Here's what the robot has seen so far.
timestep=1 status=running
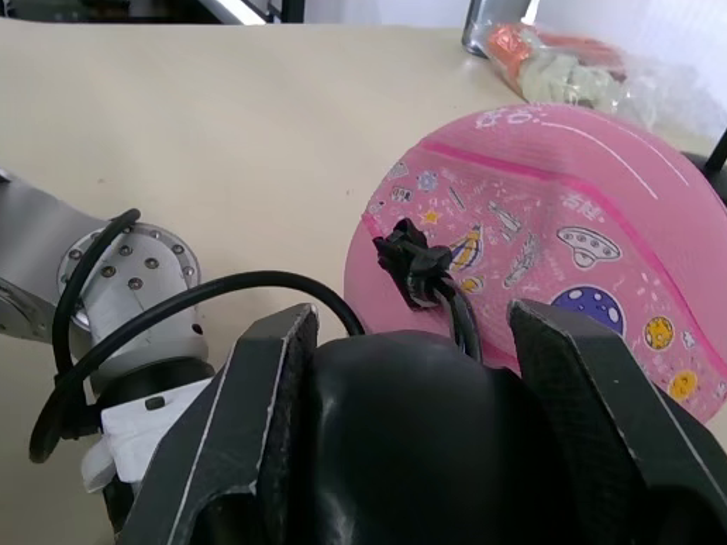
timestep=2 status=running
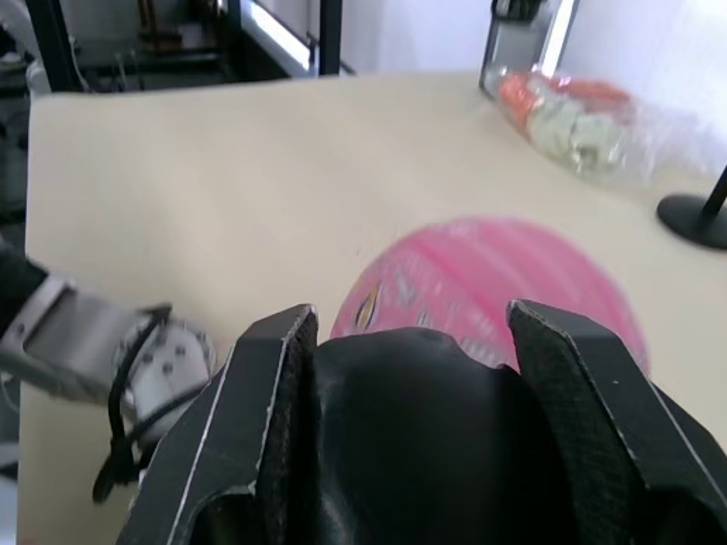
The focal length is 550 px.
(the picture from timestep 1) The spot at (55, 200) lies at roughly 0.243 metres from the camera.
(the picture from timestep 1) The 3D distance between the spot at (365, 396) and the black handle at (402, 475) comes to 0.012 metres.
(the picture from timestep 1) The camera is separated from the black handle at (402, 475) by 0.066 metres.
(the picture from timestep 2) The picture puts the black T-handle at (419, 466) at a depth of 0.068 metres.
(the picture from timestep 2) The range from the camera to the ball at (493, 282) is 0.263 metres.
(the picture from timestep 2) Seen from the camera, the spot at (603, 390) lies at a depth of 0.065 metres.
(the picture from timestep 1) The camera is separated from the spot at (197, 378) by 0.226 metres.
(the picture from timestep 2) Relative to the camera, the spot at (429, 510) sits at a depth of 0.065 metres.
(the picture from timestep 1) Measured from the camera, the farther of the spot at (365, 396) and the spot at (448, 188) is the spot at (448, 188).
